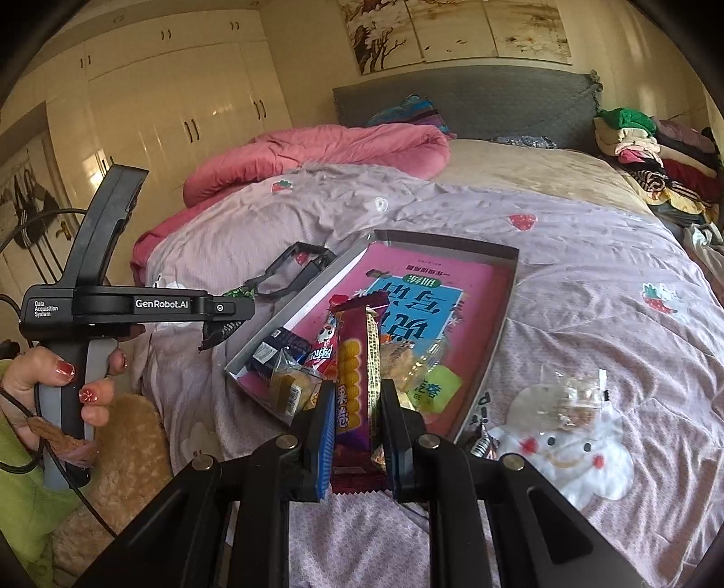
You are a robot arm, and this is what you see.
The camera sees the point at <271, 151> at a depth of 76.1 centimeters.
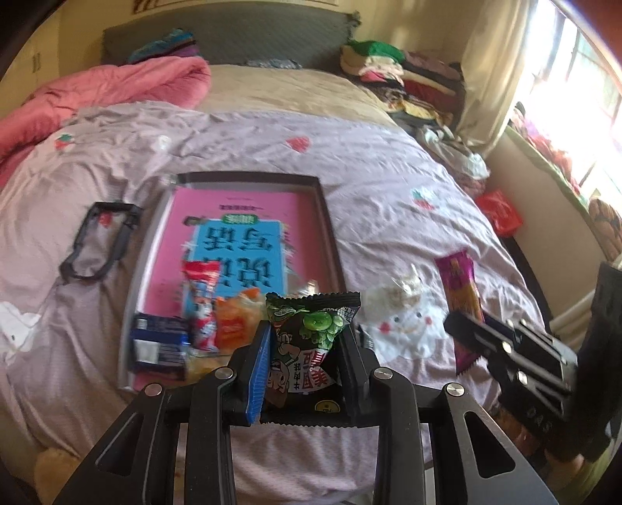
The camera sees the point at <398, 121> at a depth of 134.6 centimeters.
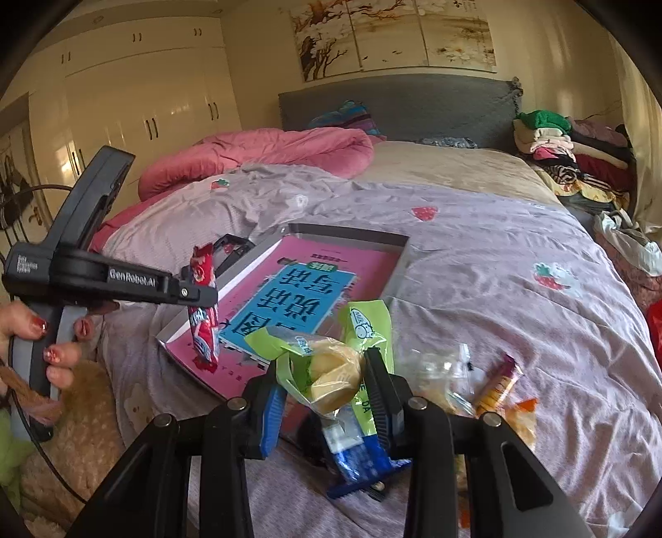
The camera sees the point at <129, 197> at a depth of 158.3 centimeters.
